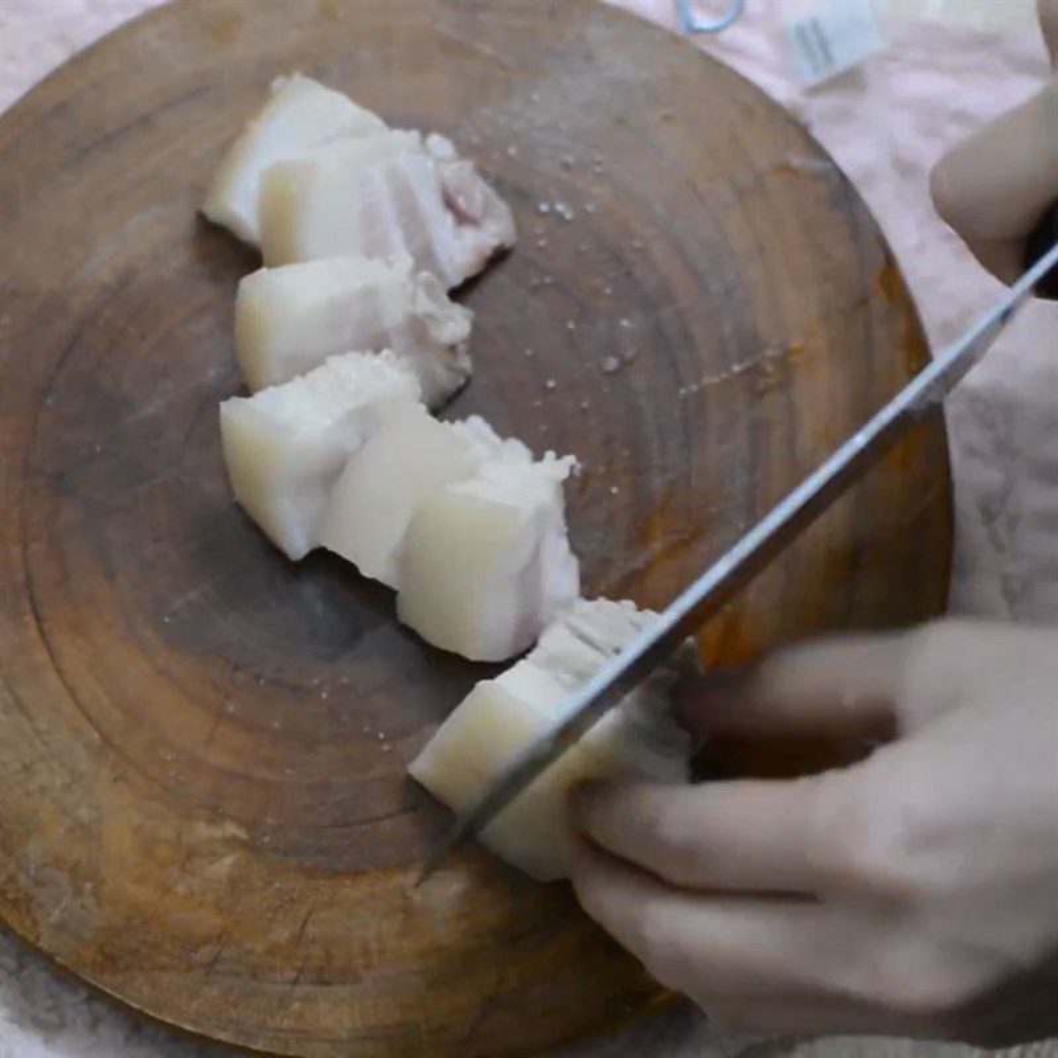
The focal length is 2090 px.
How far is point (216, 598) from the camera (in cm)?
48.6
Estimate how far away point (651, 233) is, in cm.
51.8
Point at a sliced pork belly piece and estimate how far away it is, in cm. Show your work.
Location: (536, 716)
Edge pixels: (456, 811), (655, 618)
Apparent size = √((655 − 456)² + (811 − 618)²) = 277 px
True size ≈ 6.0 cm
Distance from the camera = focal length × true size ÷ apparent size = 2090 × 6.0 ÷ 277 = 45.3 cm
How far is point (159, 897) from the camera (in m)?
0.46
